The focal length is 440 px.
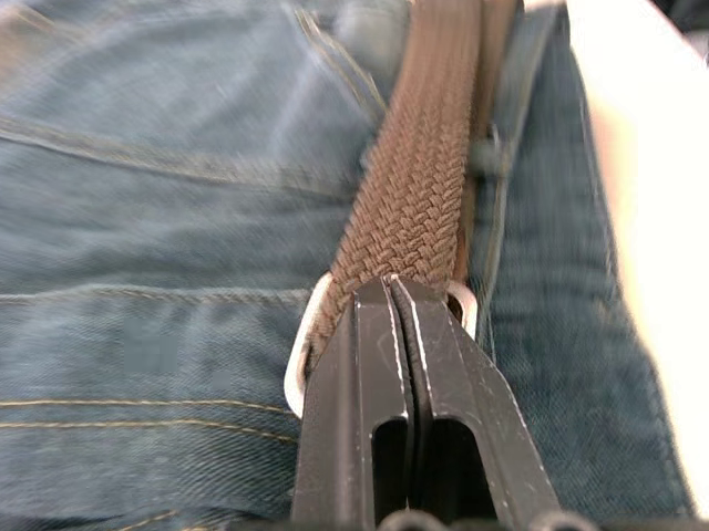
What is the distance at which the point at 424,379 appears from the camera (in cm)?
6.2

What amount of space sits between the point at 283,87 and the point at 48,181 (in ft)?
0.353

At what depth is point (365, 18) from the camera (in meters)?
0.236

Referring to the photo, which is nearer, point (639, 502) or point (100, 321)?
point (639, 502)

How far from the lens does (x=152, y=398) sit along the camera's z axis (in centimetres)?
11.1

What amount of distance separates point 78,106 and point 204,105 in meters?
0.061

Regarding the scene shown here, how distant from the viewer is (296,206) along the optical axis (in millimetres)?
156

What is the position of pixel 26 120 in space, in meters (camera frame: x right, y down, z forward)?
(-0.151, -0.066, 0.200)

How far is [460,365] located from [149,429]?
0.270ft

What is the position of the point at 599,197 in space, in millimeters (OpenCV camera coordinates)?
(87, -24, 156)

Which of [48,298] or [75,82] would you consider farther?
[75,82]

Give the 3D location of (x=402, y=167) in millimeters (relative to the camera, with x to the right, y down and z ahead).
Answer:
(13, -27, 124)

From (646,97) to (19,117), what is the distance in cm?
29.9

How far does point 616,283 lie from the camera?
0.444ft

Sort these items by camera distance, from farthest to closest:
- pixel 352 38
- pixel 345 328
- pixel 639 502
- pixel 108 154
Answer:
pixel 352 38, pixel 108 154, pixel 639 502, pixel 345 328

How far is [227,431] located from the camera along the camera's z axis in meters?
0.103

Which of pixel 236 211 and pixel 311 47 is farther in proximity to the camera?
pixel 311 47

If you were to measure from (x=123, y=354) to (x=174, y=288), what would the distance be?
2.5 cm

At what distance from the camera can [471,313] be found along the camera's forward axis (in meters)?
0.102

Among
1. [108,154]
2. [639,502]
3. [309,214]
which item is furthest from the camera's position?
[108,154]

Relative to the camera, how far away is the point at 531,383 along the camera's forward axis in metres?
0.115

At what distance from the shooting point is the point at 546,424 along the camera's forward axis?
0.109m

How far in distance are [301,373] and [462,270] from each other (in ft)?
0.204
